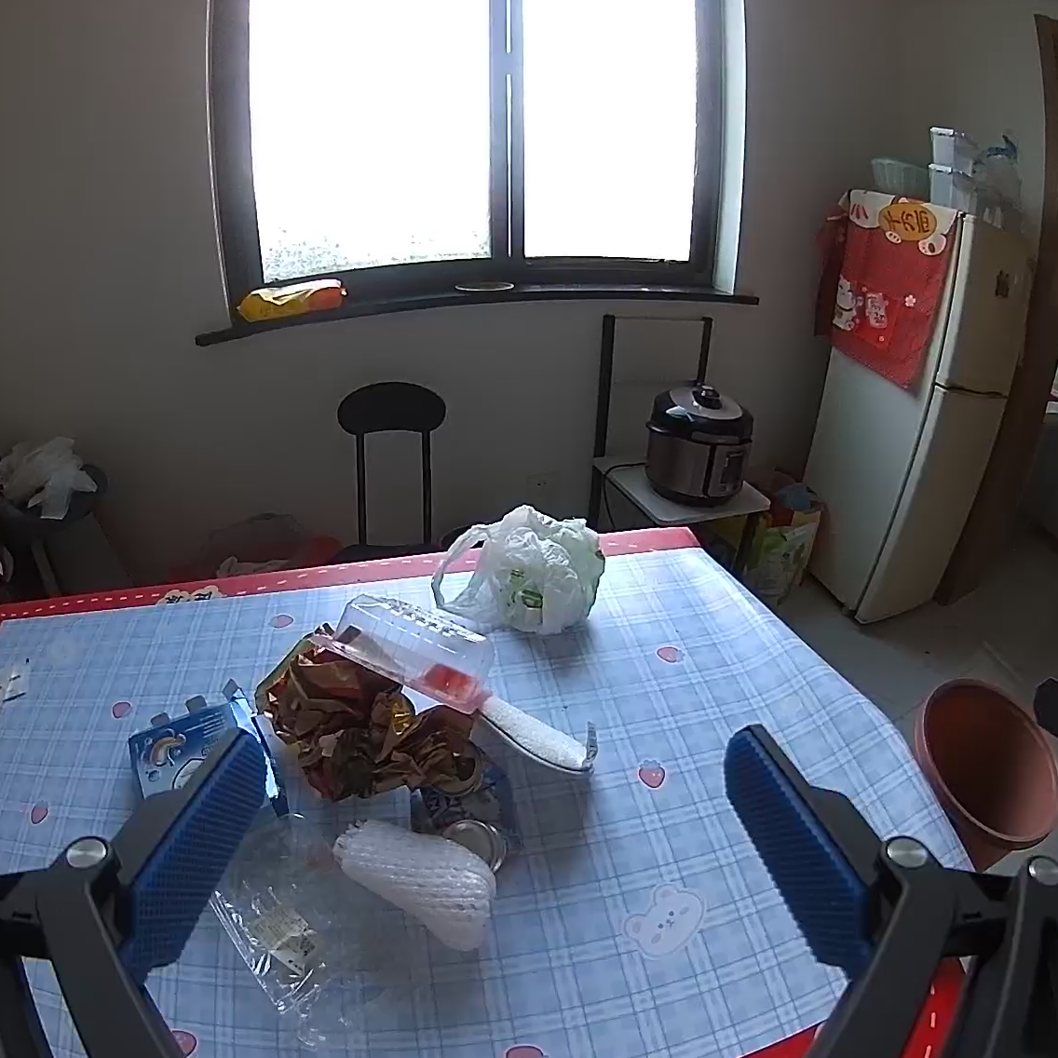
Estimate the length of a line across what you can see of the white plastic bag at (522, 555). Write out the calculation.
Physical span ≈ 13.8 cm
Endpoints: (505, 625), (535, 509)
Span in the image = sqrt((535 - 505)^2 + (625 - 509)^2) = 120 px
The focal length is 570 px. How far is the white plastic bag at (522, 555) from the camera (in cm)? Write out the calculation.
Distance = focal length * physical span / span in the image = 570 * 13.8 / 120 = 65.5 cm
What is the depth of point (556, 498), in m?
1.744
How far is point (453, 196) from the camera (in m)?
1.253
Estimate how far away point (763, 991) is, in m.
0.308
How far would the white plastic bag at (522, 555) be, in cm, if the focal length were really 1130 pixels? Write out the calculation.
Distance = focal length * physical span / span in the image = 1130 * 13.8 / 120 = 129.9 cm
